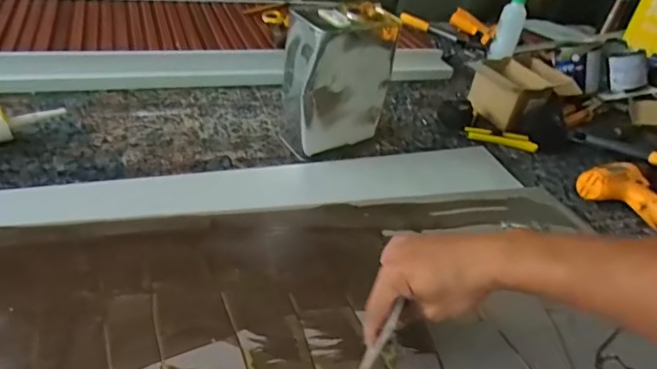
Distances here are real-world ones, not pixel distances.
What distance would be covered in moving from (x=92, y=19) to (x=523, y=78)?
966mm

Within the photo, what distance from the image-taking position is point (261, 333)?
50.4 centimetres

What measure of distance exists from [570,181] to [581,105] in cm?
37.1

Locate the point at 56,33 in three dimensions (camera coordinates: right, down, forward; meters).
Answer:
(-0.570, -0.317, 1.001)

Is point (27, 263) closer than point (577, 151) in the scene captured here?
Yes

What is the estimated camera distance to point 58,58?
932 mm

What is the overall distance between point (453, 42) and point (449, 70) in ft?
0.780

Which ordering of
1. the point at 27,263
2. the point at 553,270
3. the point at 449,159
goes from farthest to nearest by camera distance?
the point at 449,159, the point at 27,263, the point at 553,270

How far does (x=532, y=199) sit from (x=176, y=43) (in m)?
0.766

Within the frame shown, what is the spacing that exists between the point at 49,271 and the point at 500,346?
1.637 ft

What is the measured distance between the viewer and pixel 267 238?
0.652 meters

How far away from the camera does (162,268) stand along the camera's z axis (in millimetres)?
549

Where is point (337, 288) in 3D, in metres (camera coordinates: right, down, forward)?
(0.009, 0.121, 0.566)

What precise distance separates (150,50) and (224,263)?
0.604 m

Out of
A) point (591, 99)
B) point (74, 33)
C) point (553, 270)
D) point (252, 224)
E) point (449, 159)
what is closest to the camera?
point (553, 270)

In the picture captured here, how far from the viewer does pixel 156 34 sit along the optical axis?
41.44 inches

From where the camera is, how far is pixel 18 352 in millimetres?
437

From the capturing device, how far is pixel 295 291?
21.84 inches

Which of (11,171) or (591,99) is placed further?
(591,99)

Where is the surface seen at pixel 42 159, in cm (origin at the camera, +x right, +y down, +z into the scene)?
(-44.3, -3.9, 74.2)

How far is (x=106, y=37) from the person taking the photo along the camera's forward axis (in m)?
1.006

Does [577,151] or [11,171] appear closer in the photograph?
[11,171]

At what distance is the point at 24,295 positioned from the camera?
488mm
